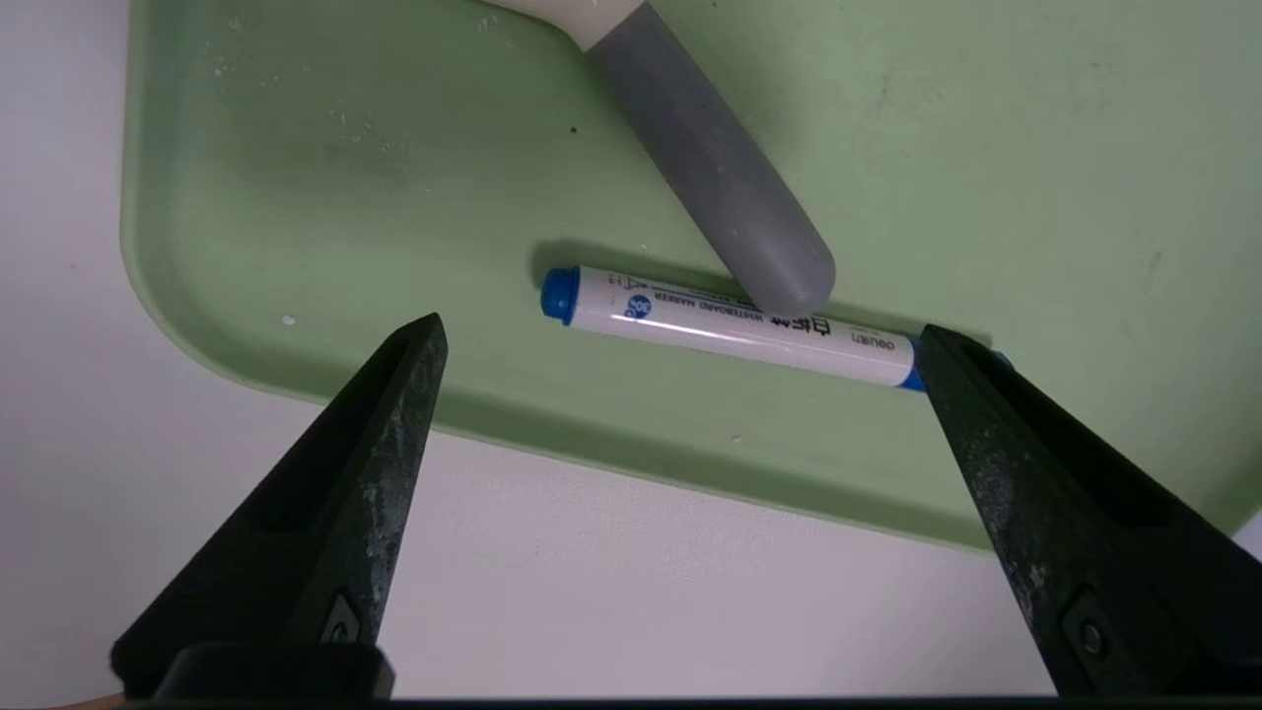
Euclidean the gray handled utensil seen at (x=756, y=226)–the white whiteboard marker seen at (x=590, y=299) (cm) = 4.4
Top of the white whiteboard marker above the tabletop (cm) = 1.8
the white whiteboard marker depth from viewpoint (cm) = 15.9
